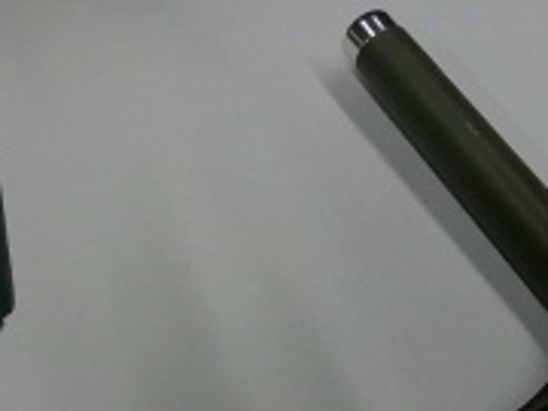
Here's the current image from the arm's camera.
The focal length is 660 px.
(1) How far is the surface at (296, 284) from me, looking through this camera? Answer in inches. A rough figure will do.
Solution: 7
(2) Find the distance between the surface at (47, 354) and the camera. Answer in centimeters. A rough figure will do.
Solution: 16
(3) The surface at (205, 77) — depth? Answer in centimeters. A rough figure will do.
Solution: 21
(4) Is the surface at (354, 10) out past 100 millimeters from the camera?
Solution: Yes
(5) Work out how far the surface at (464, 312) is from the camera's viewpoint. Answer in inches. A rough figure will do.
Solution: 7
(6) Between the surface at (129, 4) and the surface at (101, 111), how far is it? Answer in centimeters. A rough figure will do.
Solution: 5
